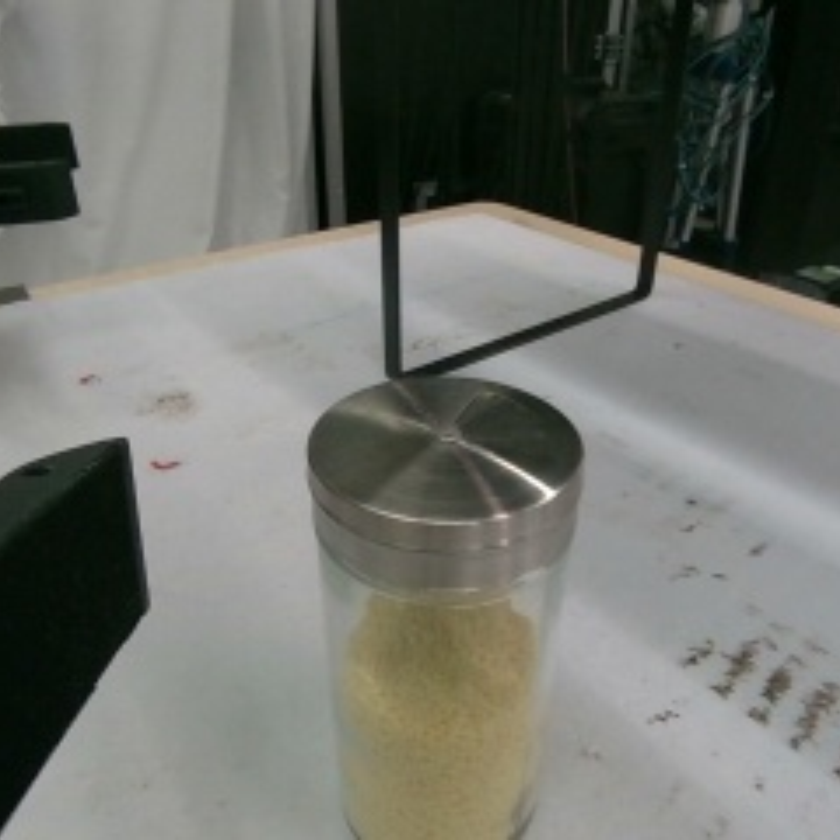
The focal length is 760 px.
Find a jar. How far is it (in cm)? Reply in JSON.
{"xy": [442, 593], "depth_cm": 12.3}
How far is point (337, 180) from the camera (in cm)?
194.4
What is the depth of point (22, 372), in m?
0.38
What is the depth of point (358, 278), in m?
0.50
